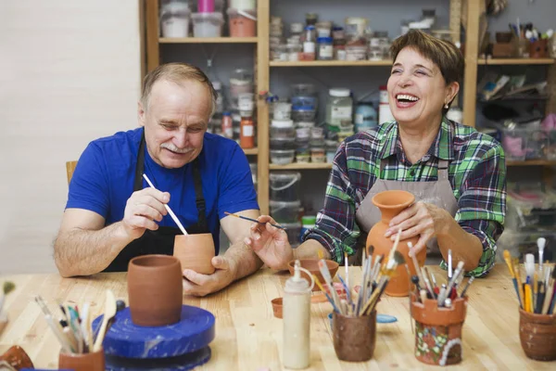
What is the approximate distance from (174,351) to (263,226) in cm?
67

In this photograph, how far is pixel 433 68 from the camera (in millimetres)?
2242

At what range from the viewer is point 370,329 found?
135 centimetres

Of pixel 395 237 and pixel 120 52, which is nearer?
pixel 395 237

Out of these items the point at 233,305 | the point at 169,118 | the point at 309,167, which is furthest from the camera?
the point at 309,167

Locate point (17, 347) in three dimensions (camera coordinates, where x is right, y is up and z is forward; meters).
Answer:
(-0.46, -0.28, 1.26)

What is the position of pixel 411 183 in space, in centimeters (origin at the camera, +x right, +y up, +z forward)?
(42, 1, 223)

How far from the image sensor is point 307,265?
1798mm

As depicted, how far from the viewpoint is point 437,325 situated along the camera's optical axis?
1321 millimetres

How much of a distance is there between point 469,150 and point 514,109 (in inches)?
79.1

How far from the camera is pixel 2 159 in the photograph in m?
3.29

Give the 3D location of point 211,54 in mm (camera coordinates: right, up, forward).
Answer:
(-370, 733, 4008)

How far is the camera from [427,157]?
2.21m

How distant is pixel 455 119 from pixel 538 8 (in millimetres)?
893

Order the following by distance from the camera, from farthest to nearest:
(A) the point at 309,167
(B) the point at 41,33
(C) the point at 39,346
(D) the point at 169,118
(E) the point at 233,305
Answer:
(A) the point at 309,167
(B) the point at 41,33
(D) the point at 169,118
(E) the point at 233,305
(C) the point at 39,346

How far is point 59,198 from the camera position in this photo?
3303 mm

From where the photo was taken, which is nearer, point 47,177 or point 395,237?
point 395,237

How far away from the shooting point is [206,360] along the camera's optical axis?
1359mm

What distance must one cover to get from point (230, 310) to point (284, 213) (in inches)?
87.5

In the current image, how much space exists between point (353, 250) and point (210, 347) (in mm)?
887

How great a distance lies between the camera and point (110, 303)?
1264 mm

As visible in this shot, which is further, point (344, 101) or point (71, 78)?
point (344, 101)

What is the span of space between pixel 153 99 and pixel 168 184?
0.28 meters
